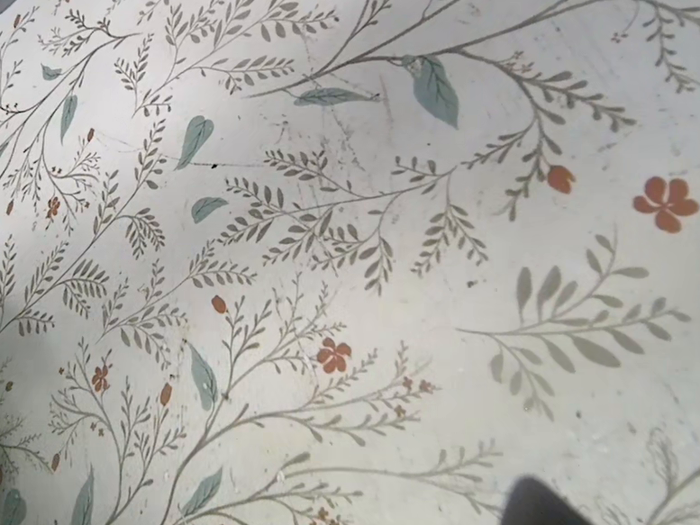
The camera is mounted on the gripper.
Q: the depth at point <384, 42>? Answer in centimetres.
A: 28.0 cm.
Q: Depth to point <428, 364>, please. Answer in centimetres.
A: 25.1 cm.
Q: point <148, 344> vs point <568, 9>, which is further away
A: Point <148, 344>.
Q: Please report the distance between the lens and point <566, 305>. Answer in centimetres.
A: 23.6 cm.
Q: Find which of point <147, 445> and point <14, 8> lies farther from the camera.
A: Point <14, 8>.
Q: Distance of point <568, 9> relative to point <14, 8>? Answer in centimetres.
A: 40.0 cm.
